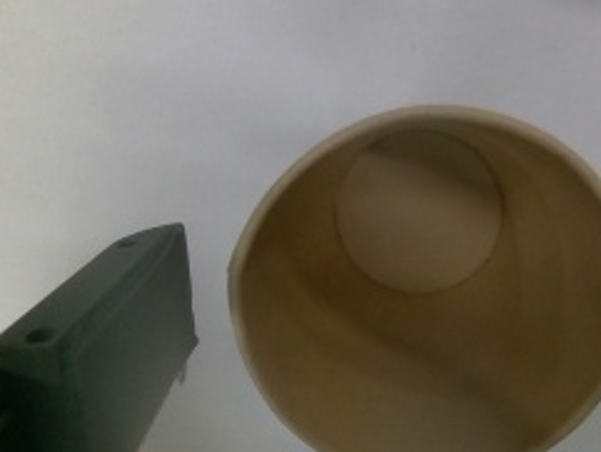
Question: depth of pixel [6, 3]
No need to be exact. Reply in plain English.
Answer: The depth of pixel [6, 3] is 0.18 meters.

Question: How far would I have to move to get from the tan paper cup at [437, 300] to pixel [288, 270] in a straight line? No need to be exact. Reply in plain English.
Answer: The 3D distance between the tan paper cup at [437, 300] and pixel [288, 270] comes to 0.06 meters.

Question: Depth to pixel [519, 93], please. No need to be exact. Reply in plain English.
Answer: The depth of pixel [519, 93] is 0.16 meters.

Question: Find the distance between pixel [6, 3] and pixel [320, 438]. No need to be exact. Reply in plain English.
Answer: The distance from pixel [6, 3] to pixel [320, 438] is 0.17 meters.

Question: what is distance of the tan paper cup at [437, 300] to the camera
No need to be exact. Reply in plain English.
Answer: The tan paper cup at [437, 300] appears at a camera distance of 0.17 meters.

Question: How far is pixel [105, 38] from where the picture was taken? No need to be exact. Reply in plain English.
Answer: The distance between the lens and pixel [105, 38] is 0.18 meters.

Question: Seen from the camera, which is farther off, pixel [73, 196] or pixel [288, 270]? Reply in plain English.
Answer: For pixel [73, 196] versus pixel [288, 270], the deeper object is pixel [73, 196].

